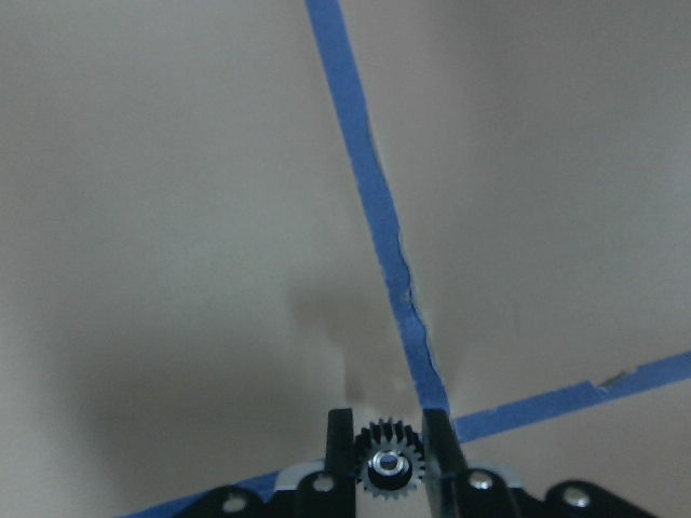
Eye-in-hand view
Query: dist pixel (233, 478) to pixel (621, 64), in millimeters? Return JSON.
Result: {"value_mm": 193}
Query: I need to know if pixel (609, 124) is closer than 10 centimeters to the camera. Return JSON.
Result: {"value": false}
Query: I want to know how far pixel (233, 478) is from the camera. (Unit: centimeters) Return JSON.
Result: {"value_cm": 18.2}
